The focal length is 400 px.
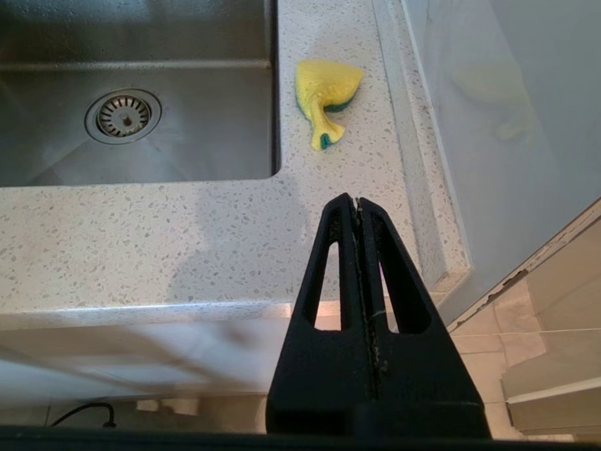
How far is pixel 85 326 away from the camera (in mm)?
306

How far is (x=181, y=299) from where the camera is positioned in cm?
28.5

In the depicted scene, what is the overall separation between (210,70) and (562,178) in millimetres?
641

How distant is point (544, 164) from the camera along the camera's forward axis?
177 millimetres

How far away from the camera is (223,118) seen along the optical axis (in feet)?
2.117

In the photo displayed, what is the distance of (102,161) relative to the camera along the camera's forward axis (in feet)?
1.989

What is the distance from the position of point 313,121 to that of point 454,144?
115 millimetres

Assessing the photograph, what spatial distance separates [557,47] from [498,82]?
0.049m

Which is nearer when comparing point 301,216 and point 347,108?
point 301,216

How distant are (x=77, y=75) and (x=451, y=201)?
0.669 meters

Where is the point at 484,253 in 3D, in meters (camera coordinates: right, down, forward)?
(0.111, 0.017, 0.239)

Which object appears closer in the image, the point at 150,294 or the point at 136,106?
the point at 150,294

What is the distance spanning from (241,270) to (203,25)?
0.501 metres

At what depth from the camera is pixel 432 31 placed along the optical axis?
30.6 centimetres

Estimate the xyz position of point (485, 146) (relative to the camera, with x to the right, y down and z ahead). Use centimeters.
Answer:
(10.9, -4.7, 23.3)

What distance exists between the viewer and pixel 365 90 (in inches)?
14.94

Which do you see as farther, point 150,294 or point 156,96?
point 156,96

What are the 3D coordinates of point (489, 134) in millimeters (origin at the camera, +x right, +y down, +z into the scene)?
(109, -52, 227)

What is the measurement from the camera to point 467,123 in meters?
0.255

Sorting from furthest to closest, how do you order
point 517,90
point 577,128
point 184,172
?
point 184,172
point 517,90
point 577,128

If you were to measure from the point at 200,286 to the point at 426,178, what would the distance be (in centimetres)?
18.0

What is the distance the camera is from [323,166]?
33.7 centimetres

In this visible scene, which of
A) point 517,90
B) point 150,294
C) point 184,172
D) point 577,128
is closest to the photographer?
point 577,128
